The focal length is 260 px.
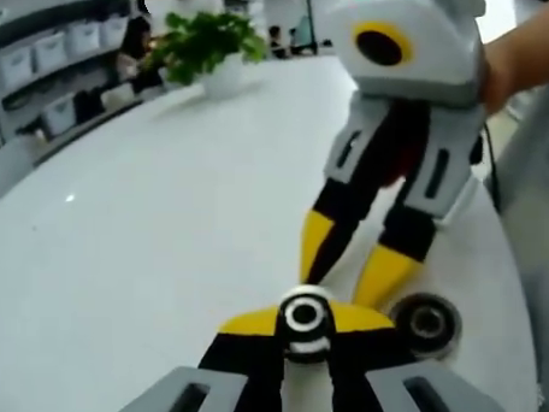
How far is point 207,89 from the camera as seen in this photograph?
2.335ft

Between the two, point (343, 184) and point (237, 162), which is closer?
point (343, 184)

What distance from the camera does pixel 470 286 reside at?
12.7 centimetres

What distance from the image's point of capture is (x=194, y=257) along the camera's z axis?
198 millimetres

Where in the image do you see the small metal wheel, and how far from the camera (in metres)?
[305,323], 0.119 metres

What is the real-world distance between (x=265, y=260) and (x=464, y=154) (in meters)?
0.146

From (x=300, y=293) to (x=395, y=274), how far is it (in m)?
0.052

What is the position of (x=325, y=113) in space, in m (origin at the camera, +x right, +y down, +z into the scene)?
(0.091, -0.166, 0.436)

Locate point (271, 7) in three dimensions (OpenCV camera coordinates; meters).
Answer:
(-0.159, -3.814, 3.891)

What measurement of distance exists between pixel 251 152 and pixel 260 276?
0.210 m

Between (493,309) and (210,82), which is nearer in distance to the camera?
(493,309)

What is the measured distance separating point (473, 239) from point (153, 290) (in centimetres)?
25.2

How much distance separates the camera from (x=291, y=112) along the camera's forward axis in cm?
46.9

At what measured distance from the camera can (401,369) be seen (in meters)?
0.053

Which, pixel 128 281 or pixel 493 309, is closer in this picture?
pixel 493 309

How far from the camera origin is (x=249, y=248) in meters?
0.197

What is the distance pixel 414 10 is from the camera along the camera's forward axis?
0.067 metres

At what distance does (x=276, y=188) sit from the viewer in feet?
0.852
